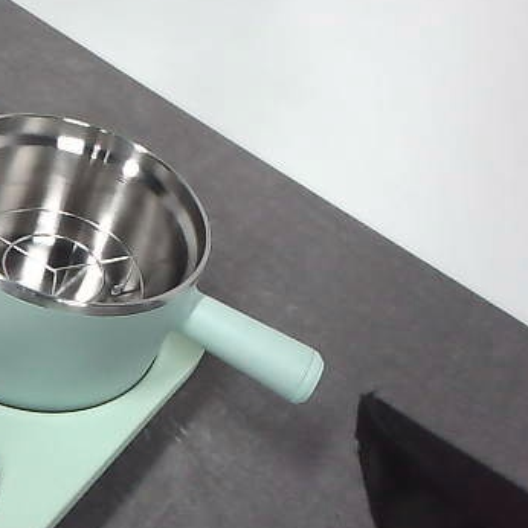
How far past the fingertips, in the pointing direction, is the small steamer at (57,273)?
around 26.3 centimetres
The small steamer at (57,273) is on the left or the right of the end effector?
left
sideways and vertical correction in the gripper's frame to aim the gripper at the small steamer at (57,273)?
left: 6.2 centimetres, down: 8.2 centimetres
